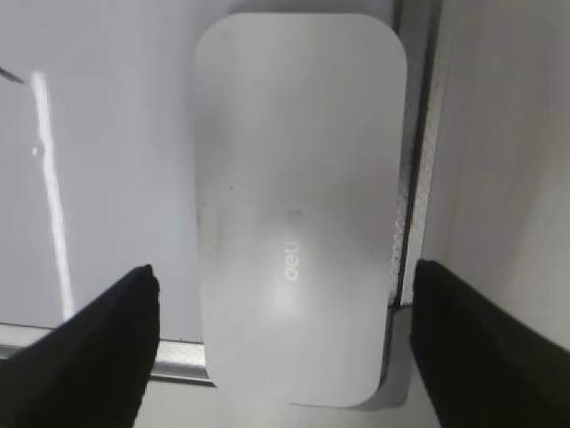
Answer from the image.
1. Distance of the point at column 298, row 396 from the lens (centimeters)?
16.8 centimeters.
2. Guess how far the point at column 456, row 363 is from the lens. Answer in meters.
0.096 meters.
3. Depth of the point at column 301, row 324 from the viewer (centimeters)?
15.8 centimeters.
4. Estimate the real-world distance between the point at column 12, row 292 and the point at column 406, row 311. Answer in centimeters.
16.8 centimeters.
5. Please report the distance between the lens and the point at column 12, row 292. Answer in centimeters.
20.1 centimeters.
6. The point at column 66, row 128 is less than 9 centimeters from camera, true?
No.
